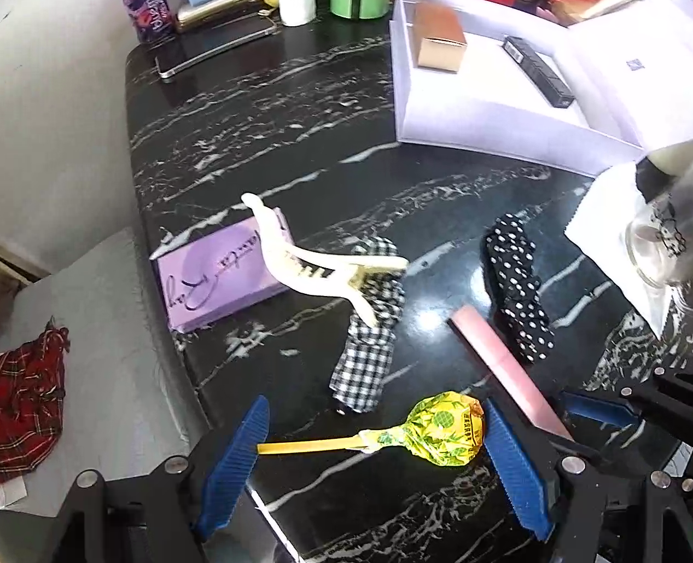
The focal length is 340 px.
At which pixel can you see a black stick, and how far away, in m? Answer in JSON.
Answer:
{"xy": [537, 70], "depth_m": 0.270}

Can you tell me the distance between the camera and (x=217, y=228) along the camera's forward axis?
0.723 ft

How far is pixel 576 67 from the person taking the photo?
0.264m

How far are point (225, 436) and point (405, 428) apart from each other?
5.8cm

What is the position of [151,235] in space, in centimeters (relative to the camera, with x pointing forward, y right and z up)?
(22.0, -14.6, 3.6)

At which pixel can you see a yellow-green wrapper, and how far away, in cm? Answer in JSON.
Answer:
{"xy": [447, 429], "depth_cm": 9.4}

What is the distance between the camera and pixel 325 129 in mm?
250

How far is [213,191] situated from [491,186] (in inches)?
8.26

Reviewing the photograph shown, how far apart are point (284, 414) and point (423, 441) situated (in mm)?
107

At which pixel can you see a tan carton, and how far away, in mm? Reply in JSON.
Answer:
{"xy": [438, 38], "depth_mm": 242}

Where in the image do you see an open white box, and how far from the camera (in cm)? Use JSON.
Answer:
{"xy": [482, 117], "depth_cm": 21.0}

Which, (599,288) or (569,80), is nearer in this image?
(599,288)

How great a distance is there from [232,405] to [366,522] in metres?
0.107

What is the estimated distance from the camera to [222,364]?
0.191 m

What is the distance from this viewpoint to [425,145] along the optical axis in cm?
24.6

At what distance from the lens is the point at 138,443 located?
0.414m

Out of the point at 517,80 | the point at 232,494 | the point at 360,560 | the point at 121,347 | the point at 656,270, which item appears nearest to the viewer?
the point at 232,494

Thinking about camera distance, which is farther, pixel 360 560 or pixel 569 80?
pixel 569 80

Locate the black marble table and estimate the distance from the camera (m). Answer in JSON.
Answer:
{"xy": [285, 117], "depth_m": 0.255}

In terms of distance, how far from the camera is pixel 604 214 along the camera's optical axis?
0.226m

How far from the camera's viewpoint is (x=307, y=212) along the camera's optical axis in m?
0.224

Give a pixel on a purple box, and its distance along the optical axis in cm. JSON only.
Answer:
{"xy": [220, 281], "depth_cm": 19.1}

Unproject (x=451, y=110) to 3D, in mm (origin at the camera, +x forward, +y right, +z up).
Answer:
(210, 72, 123)
